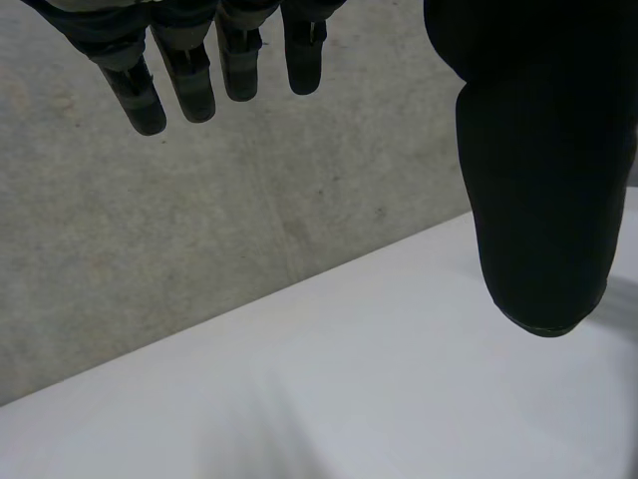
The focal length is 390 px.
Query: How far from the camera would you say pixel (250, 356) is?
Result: Maybe 0.56 m.
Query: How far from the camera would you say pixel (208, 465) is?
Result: Maybe 0.38 m.
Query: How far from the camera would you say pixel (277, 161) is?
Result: Maybe 0.71 m.
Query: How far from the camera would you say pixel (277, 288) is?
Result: Maybe 0.76 m.
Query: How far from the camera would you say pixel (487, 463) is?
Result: Maybe 0.30 m.
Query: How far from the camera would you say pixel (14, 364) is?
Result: Maybe 0.62 m.
